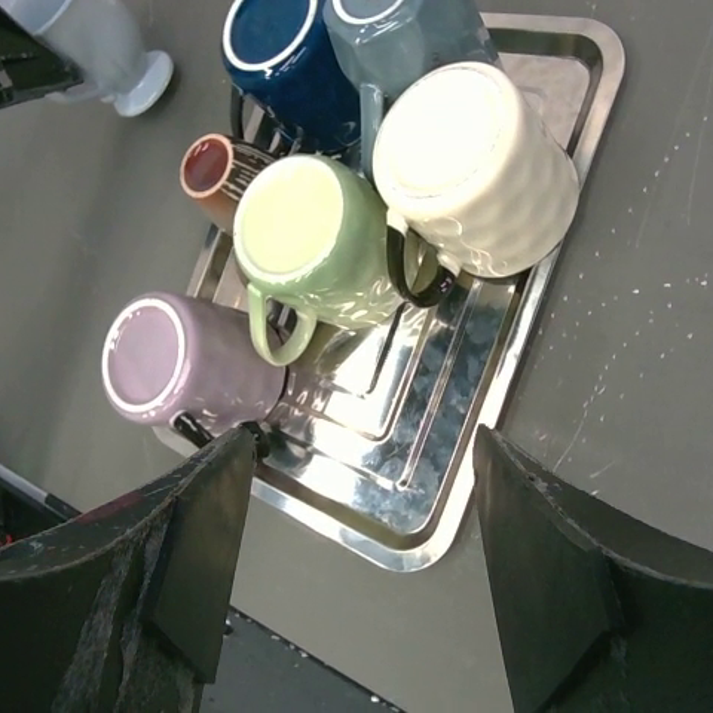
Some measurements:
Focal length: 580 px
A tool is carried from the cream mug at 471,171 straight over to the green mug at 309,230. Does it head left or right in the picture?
left

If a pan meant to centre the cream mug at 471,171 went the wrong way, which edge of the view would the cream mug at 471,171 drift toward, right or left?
right

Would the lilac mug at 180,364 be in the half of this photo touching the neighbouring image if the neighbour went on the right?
no

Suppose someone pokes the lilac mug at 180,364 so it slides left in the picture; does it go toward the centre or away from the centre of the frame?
away from the centre

